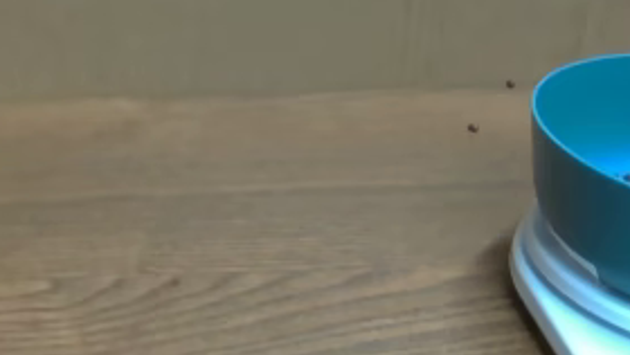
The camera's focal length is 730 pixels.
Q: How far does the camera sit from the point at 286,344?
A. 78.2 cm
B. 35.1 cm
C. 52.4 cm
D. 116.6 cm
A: B
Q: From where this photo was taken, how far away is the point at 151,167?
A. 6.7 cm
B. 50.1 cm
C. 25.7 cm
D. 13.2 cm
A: B
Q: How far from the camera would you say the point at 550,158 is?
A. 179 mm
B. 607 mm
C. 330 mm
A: C
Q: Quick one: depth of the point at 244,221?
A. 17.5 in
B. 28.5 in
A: A
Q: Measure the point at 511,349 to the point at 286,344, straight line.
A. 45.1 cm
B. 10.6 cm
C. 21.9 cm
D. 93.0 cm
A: B
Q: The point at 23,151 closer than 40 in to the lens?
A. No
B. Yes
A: B
